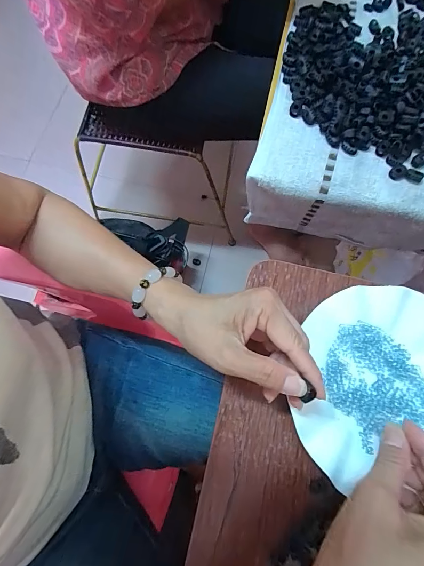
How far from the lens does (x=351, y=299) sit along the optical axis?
29.8cm

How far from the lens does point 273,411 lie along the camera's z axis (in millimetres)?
296

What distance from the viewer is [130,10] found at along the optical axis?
408 millimetres

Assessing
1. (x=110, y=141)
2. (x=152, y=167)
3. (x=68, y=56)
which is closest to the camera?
(x=68, y=56)

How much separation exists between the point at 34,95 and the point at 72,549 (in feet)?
5.464

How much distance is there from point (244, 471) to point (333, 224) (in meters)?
0.344

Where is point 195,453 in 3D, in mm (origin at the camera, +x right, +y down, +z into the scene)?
(-16, 214, 407)

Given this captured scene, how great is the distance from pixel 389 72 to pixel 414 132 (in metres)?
0.085

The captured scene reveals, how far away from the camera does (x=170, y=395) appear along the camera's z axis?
0.411 metres

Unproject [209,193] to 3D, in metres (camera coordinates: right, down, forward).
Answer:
(0.005, -0.257, 0.909)

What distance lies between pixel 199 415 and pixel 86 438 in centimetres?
12.9

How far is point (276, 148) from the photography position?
0.408 meters

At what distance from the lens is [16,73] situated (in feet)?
4.653

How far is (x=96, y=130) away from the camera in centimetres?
61.0

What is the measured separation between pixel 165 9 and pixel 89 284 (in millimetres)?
393

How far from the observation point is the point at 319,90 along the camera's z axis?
0.407 m

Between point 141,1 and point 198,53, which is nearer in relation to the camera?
point 141,1

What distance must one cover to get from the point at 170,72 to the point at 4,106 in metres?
1.336

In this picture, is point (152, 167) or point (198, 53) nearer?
point (198, 53)

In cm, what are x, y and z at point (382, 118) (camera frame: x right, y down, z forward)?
(22.3, -21.2, 38.4)

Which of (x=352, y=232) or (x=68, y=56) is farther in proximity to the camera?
(x=68, y=56)

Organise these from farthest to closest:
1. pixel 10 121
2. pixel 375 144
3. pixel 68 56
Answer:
pixel 10 121 → pixel 68 56 → pixel 375 144

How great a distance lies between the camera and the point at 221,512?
275 millimetres
